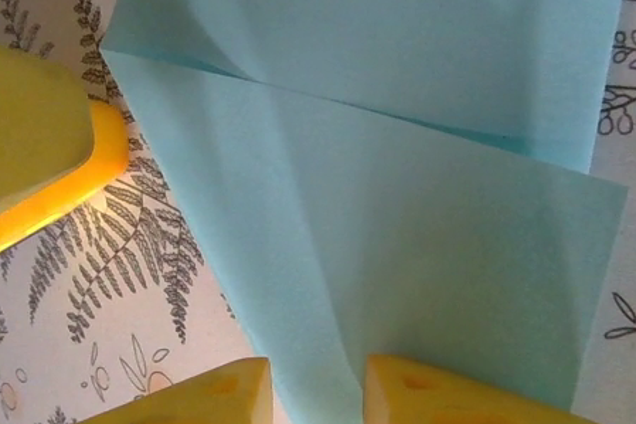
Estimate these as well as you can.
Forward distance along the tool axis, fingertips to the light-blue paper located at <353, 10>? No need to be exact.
Still 2 centimeters.
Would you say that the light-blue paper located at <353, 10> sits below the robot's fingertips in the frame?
No.
